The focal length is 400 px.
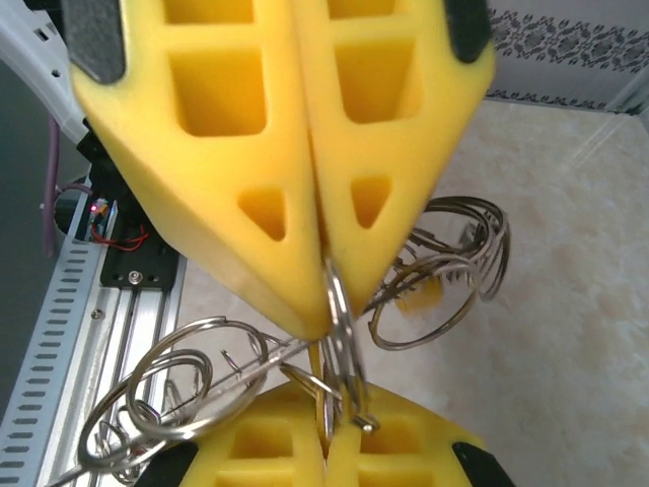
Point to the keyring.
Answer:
[344, 336]

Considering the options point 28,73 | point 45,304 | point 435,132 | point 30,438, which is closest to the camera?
point 435,132

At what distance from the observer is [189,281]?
419 mm

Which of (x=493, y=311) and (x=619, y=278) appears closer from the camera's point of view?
(x=493, y=311)

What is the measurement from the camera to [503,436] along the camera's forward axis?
390 mm

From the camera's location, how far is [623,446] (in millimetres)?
402

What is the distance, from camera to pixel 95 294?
15.64 inches

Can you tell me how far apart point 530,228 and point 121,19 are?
562 mm

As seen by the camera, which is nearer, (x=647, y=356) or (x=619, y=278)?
(x=647, y=356)

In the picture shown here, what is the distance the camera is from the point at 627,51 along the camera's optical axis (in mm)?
649

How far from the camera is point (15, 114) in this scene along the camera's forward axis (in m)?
0.486

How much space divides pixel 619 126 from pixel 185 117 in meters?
0.814

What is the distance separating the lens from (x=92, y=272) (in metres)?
0.407

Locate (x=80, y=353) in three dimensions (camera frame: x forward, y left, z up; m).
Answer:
(0.369, 0.228, -0.099)

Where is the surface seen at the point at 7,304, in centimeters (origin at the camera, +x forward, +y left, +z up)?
(38.0, 30.5, -5.5)

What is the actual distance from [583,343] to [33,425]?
55.8 cm

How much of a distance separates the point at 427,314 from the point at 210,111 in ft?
1.381

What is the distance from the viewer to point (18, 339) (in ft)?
1.203
